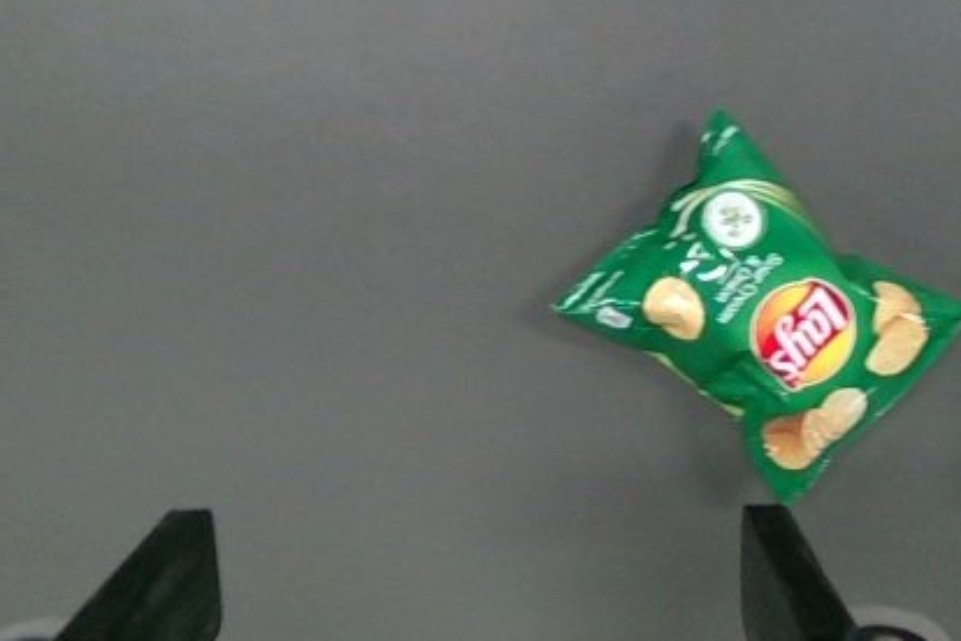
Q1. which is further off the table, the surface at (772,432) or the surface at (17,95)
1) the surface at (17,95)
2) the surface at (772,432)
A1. 2

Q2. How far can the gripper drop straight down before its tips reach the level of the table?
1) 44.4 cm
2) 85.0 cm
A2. 1

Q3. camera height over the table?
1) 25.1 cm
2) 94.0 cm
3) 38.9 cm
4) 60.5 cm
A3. 4

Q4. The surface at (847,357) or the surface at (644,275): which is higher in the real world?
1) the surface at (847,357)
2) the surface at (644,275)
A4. 1

